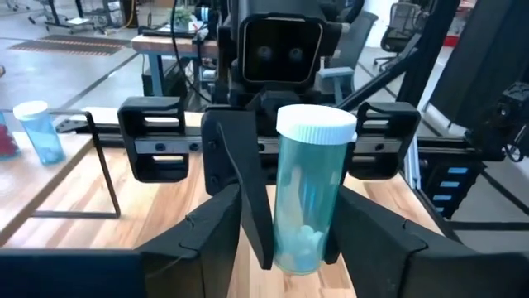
how far left right up down to get on the translucent blue-green medicine bottle at pixel 316,127
Answer in centimetres. Round it. Number only. Use signs: + is right and up. (1, 3)
